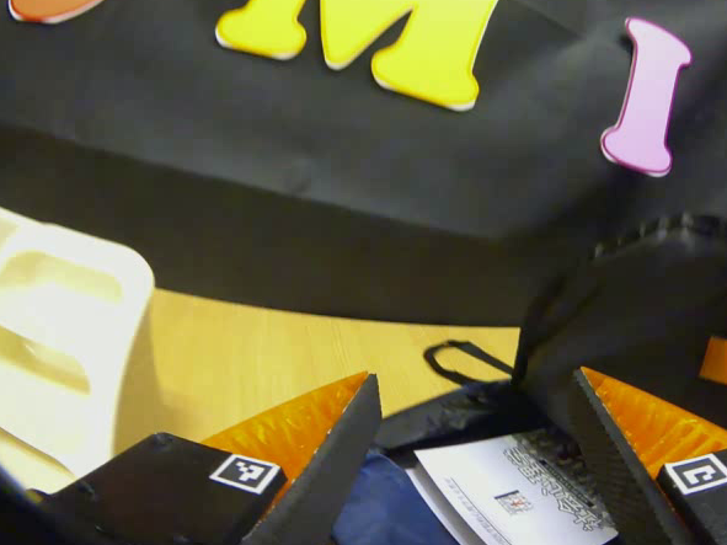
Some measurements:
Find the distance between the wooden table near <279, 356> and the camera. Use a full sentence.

The distance between the lens and the wooden table near <279, 356> is 45.2 cm.

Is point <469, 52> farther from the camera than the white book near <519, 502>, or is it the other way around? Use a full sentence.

In terms of distance to the camera, between point <469, 52> and the white book near <519, 502> the larger belongs to point <469, 52>.

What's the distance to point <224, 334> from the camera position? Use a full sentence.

Along the camera's viewing axis, point <224, 334> is 45.8 cm out.

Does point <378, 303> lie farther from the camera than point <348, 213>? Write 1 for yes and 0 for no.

1

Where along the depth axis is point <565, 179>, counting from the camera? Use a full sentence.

Along the camera's viewing axis, point <565, 179> is 50.1 cm out.

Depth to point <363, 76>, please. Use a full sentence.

From the viewpoint of this photo, point <363, 76> is 42.3 cm away.

